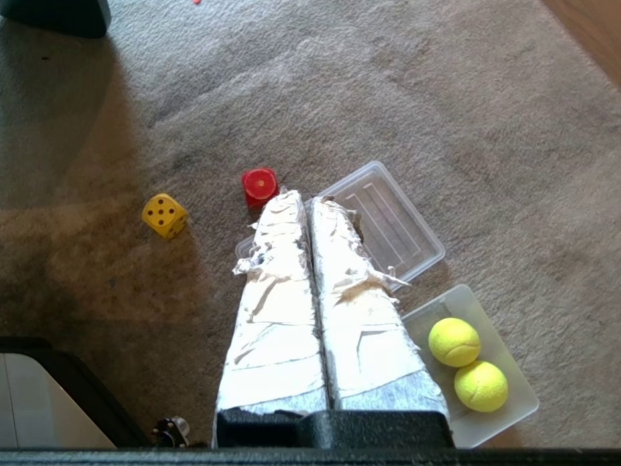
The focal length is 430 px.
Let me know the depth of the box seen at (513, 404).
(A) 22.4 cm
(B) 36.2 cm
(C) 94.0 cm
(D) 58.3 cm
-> (D)
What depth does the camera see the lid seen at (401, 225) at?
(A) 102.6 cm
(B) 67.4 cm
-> (B)
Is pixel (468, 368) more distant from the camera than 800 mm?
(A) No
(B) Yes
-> (A)
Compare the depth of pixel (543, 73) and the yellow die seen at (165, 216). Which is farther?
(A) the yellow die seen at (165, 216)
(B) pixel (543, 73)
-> (B)
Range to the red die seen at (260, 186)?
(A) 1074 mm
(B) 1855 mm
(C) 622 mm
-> (C)
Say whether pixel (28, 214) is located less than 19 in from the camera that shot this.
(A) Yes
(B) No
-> (B)
